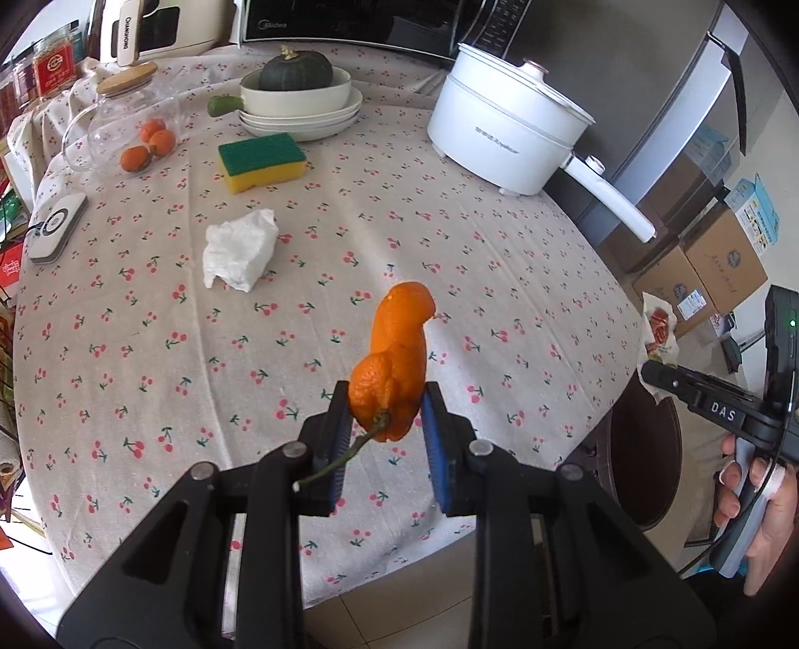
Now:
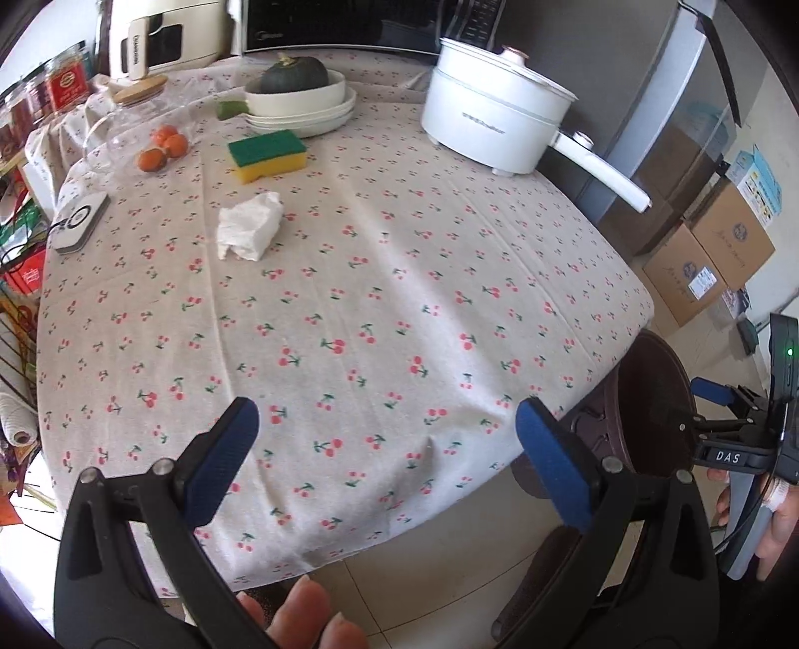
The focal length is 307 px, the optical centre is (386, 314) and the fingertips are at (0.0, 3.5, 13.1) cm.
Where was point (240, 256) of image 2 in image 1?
[229, 285]
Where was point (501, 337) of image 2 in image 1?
[508, 387]
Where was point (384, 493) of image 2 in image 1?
[388, 550]
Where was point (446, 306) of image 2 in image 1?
[454, 353]
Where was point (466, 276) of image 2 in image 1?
[475, 317]
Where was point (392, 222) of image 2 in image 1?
[398, 251]
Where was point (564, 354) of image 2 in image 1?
[566, 401]
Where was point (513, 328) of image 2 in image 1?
[519, 376]
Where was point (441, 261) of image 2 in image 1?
[449, 301]
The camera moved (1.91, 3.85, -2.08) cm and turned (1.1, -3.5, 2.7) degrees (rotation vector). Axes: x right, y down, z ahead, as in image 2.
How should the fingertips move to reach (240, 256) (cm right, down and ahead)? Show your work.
In image 1: (229, 285)
Lens distortion: too large to triangulate
Depth ≈ 24.7 cm
Right of the camera ≈ -13.0 cm
Down from the camera ≈ -5.1 cm
Offset = (right, down, depth) - fingertips = (-13.0, -5.1, 24.7) - (0.0, 3.5, 13.1) = (-13.0, -8.6, 11.6) cm
If I closed now, would that point be between the fingertips? no
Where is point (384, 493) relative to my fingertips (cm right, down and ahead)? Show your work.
In image 1: (388, 550)
Lens distortion: too large to triangulate
Depth ≈ 16.8 cm
Right of the camera ≈ -0.1 cm
Down from the camera ≈ 11.1 cm
Offset = (right, down, depth) - fingertips = (-0.1, 11.1, 16.8) - (0.0, 3.5, 13.1) = (-0.1, 7.6, 3.7) cm
If I closed now, would that point be between the fingertips? no
